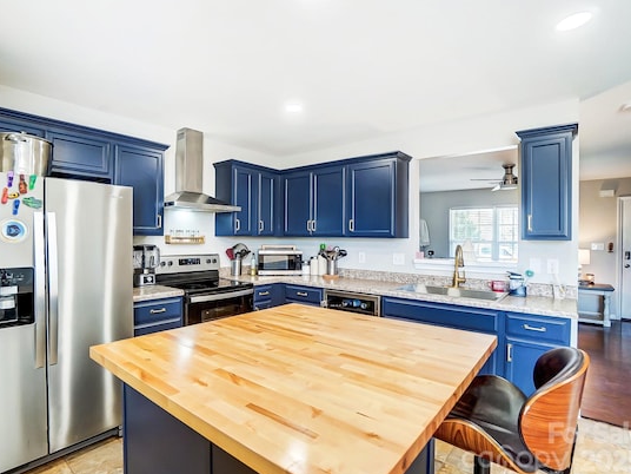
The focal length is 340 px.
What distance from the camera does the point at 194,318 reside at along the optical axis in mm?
2886

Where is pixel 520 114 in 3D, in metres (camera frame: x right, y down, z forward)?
(1.79, -1.06, 3.12)

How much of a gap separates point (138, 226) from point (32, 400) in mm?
1484

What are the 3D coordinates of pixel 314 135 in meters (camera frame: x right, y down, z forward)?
(-0.02, -1.12, 3.78)

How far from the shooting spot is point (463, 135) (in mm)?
3413

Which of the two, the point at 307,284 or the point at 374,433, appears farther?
the point at 307,284

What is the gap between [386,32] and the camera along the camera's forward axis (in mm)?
1901

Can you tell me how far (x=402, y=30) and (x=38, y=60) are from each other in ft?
7.35

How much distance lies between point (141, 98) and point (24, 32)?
914 mm

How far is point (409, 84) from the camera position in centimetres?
255

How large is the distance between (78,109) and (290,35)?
6.83ft

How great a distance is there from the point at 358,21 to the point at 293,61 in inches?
20.7

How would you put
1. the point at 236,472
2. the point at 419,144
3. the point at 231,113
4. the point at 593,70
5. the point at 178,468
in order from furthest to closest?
the point at 419,144
the point at 231,113
the point at 593,70
the point at 178,468
the point at 236,472

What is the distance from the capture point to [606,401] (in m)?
3.02

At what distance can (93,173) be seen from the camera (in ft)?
8.77

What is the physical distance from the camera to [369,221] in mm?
3682

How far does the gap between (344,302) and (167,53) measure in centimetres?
249

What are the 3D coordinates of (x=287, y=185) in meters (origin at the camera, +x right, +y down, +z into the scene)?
(-0.36, -0.65, 4.36)

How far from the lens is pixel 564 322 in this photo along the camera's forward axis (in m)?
2.41

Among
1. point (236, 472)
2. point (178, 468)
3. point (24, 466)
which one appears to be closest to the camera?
point (236, 472)

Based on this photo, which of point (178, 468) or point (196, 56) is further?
point (196, 56)

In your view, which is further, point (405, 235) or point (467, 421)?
point (405, 235)

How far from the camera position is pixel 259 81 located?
2449 mm
